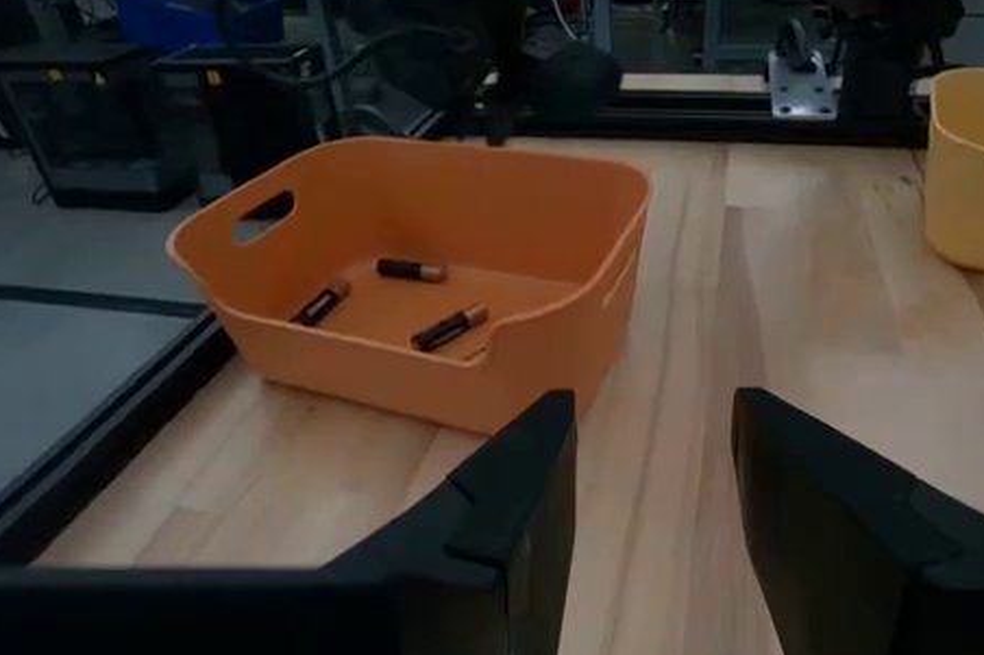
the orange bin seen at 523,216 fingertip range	282mm.
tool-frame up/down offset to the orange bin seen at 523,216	33mm down.
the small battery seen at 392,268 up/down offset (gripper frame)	70mm down.
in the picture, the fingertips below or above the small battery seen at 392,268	Below.
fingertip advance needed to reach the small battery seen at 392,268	300mm.
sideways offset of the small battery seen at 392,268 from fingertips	124mm to the left.
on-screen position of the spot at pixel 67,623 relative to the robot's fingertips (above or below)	Below.
